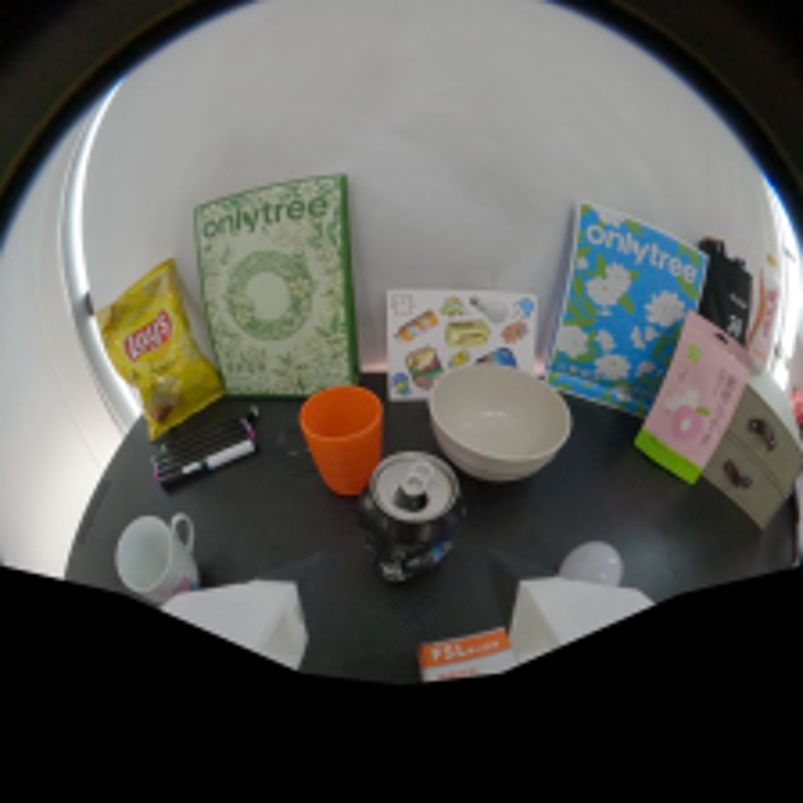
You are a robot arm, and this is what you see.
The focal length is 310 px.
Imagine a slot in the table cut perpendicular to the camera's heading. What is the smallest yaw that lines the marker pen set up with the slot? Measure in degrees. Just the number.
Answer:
28
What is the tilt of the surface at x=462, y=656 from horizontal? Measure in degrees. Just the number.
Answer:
2
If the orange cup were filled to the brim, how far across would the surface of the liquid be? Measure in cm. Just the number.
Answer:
6.6
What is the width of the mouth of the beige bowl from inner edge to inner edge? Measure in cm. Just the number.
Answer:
13.8
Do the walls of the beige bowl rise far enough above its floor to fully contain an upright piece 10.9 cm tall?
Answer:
no
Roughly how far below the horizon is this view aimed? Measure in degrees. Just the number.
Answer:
39
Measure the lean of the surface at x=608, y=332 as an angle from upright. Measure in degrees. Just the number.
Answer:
2
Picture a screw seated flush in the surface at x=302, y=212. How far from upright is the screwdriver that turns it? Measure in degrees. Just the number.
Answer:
83
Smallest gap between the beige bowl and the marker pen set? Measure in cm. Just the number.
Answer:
20.7
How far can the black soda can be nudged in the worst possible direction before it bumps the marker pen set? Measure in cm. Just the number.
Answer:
19.5
